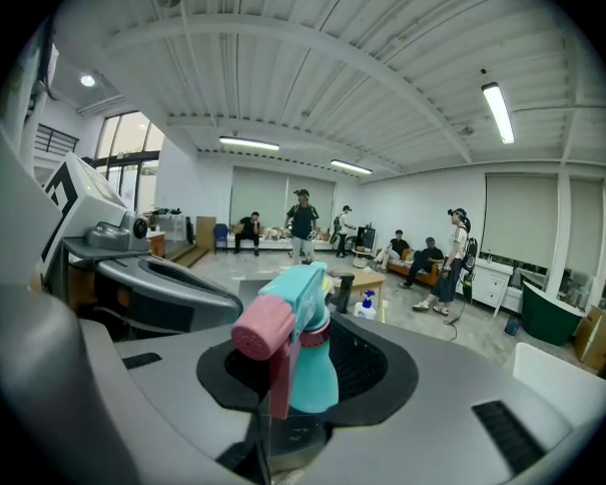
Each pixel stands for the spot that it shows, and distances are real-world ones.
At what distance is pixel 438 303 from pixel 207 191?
18.713ft

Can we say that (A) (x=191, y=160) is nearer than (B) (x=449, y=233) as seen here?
No

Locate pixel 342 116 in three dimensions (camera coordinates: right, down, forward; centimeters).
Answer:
(61.4, -202.6, 196.2)

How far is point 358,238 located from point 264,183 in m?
3.343

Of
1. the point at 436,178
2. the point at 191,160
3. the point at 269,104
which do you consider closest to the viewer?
the point at 269,104

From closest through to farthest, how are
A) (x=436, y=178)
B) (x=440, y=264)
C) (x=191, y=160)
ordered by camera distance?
(x=440, y=264) → (x=436, y=178) → (x=191, y=160)

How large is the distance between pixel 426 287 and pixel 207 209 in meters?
5.687

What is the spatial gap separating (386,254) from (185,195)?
5.583m

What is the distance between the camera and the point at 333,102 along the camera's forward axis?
5.452ft

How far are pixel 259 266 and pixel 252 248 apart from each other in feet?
3.754

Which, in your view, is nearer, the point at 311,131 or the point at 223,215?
the point at 311,131

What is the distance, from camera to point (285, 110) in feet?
6.432

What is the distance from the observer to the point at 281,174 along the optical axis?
4389mm

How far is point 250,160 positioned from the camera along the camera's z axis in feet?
13.119

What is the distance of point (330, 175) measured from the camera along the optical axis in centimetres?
476.9

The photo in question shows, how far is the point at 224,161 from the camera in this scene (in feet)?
12.445

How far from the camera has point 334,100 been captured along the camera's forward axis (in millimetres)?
1612

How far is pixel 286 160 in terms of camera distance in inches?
166.86

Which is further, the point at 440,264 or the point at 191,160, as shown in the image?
the point at 191,160

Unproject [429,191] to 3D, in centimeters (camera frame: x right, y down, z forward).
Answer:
(300.5, -120.9, 285.0)

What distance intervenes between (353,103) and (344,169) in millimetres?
2973

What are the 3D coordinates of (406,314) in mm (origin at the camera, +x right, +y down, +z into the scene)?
(1373, 968, 1670)

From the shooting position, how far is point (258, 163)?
408.1 cm
